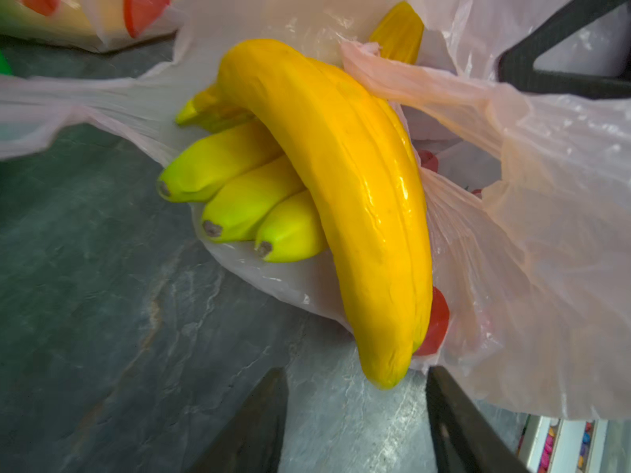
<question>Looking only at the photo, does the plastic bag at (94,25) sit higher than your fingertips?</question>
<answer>Yes.</answer>
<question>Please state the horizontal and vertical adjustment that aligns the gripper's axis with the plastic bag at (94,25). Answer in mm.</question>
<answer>215 millimeters to the left and 133 millimeters up.</answer>
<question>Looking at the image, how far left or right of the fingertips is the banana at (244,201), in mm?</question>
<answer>48 millimeters to the left.</answer>
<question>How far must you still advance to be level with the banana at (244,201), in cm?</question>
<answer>4.9 centimeters.</answer>
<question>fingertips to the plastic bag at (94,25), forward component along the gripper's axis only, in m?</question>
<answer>0.209 meters.</answer>
